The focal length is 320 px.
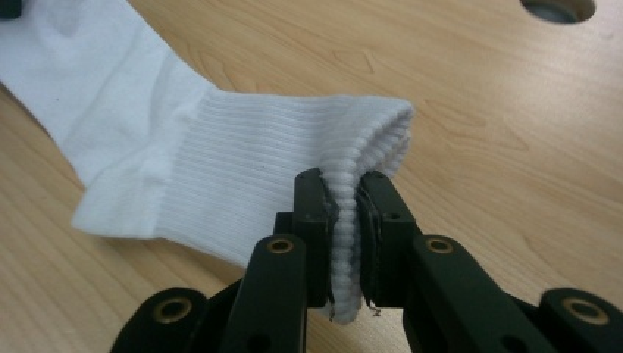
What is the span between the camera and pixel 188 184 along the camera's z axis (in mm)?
138

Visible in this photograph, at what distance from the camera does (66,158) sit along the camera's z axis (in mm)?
181

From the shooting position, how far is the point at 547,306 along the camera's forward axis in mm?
54

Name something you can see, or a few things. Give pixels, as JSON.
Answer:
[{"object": "ribbed cuff", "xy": [263, 161]}]

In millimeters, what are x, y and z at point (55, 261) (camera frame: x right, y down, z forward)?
(-128, 43, 159)

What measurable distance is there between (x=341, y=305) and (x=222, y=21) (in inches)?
8.73

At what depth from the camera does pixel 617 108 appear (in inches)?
7.25

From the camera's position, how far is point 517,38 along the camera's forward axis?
212 mm

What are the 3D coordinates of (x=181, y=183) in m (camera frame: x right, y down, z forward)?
(-0.057, 0.003, 0.140)

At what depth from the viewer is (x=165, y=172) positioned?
0.483 ft

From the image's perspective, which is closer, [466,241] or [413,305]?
[413,305]

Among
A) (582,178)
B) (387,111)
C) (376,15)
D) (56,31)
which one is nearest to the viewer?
(387,111)

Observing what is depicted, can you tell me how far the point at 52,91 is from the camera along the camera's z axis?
18.5 cm

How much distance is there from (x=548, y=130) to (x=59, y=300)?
27.0cm

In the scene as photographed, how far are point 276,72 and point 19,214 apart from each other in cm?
16.6

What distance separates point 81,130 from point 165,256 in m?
0.087

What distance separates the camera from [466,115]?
187mm
